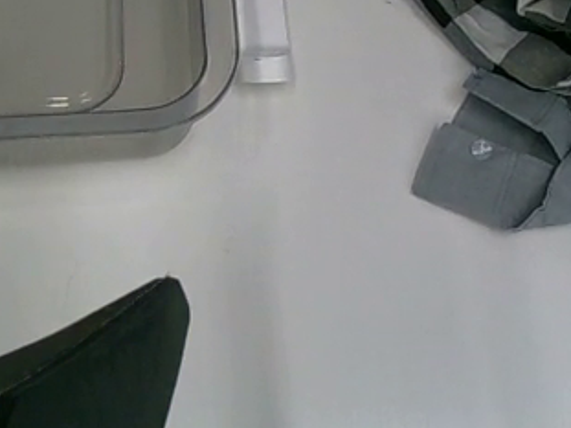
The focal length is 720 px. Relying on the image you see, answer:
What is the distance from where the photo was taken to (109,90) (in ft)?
1.365

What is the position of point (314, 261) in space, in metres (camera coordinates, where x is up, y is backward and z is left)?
(-0.025, -0.386, -0.017)

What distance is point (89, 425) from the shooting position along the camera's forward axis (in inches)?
4.35

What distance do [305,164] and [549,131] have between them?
0.141 m

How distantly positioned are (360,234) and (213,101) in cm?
11.8

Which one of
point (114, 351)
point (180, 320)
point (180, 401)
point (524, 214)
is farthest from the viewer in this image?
point (524, 214)

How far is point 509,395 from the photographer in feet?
1.199

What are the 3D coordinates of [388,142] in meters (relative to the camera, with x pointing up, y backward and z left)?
(0.042, -0.414, -0.060)

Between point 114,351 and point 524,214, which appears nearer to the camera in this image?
point 114,351

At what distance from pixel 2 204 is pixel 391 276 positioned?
202 millimetres

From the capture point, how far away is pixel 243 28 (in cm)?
41.2

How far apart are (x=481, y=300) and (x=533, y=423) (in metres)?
0.070

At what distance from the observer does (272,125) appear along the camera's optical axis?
1.354ft

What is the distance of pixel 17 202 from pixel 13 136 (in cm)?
8.5

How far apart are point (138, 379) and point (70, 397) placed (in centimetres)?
2.6

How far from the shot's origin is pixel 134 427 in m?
0.128

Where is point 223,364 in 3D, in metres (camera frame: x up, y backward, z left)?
(-0.075, -0.365, 0.030)

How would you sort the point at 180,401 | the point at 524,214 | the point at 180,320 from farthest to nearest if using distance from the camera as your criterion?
the point at 524,214, the point at 180,401, the point at 180,320

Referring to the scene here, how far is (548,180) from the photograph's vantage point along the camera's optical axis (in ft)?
1.299

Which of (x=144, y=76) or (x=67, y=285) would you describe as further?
(x=144, y=76)

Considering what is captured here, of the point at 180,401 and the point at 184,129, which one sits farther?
the point at 184,129

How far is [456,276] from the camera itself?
38.7 cm

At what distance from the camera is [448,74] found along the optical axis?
43.4cm
